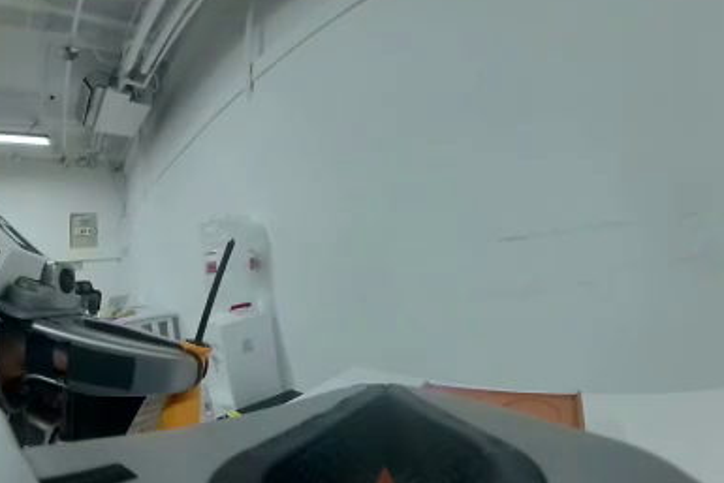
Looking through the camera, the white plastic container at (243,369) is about 109 cm away.
